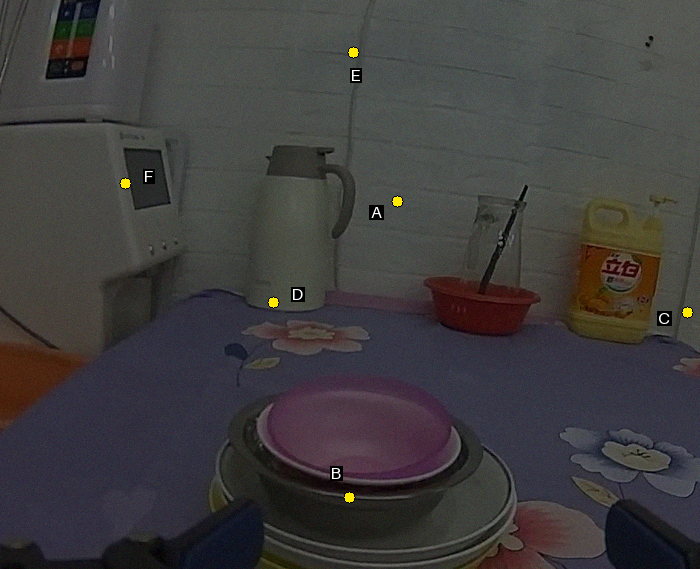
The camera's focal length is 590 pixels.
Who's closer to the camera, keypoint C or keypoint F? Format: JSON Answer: {"estimate": "keypoint F"}
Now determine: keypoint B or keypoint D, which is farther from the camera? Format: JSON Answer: {"estimate": "keypoint D"}
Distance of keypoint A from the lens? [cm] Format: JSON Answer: {"estimate_cm": 101.6}
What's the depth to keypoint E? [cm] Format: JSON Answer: {"estimate_cm": 98.0}
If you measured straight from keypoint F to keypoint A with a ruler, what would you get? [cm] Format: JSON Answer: {"estimate_cm": 46.2}
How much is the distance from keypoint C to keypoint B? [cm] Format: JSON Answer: {"estimate_cm": 99.5}
